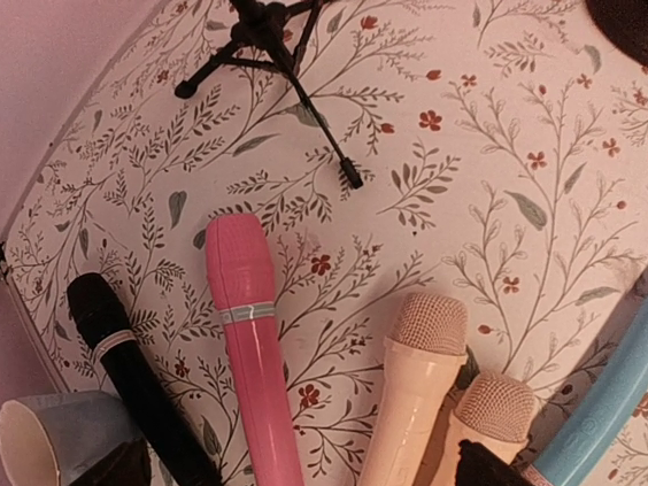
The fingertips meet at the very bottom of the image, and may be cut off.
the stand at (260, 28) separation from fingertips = 240 mm.
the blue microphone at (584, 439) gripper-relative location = Right: 163 mm, then down: 73 mm, then forward: 49 mm.
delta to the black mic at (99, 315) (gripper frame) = Left: 160 mm, then down: 67 mm, then forward: 178 mm.
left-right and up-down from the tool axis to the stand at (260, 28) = Left: 25 mm, then up: 133 mm.
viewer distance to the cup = 201 mm.
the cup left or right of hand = Left.
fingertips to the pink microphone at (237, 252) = 166 mm.
